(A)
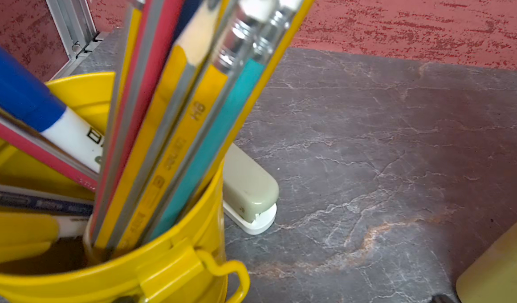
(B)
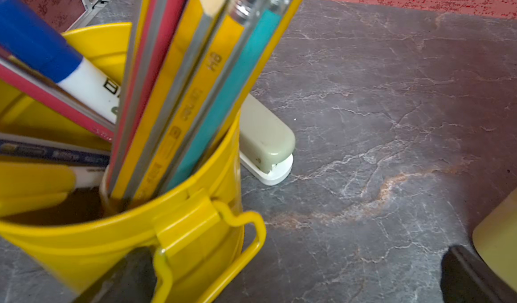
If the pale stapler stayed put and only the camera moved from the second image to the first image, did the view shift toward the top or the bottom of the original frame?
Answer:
the top
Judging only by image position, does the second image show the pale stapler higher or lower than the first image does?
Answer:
higher
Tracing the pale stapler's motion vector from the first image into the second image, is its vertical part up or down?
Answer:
up
